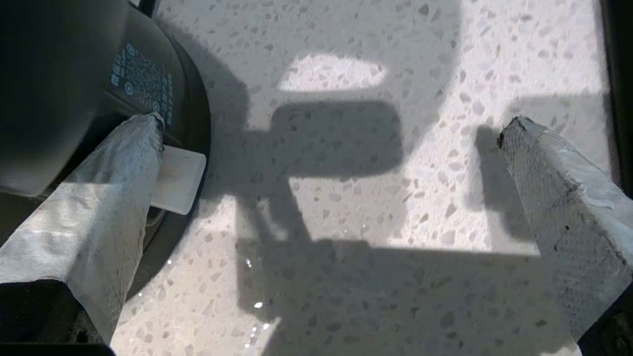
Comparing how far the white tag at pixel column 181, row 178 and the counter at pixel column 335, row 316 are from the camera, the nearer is the white tag.
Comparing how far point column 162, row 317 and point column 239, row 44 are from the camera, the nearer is point column 162, row 317.
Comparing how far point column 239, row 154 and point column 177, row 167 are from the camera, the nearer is point column 177, row 167.
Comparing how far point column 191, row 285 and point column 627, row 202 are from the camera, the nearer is point column 627, row 202.
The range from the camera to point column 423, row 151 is 15.3 centimeters.
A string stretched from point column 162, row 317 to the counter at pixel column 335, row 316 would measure 6.2 centimeters.
